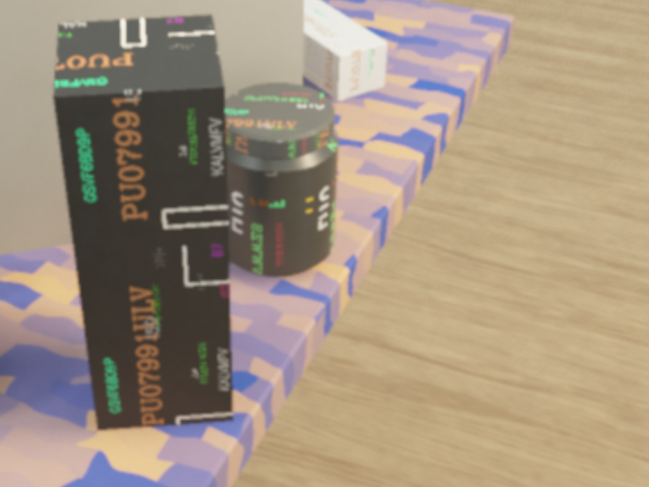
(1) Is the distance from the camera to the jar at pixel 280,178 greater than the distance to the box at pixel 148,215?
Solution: yes
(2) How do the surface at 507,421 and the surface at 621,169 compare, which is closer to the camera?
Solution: surface at 507,421
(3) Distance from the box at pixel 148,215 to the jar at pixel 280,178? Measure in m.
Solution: 0.15
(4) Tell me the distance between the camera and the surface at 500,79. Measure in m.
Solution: 2.81
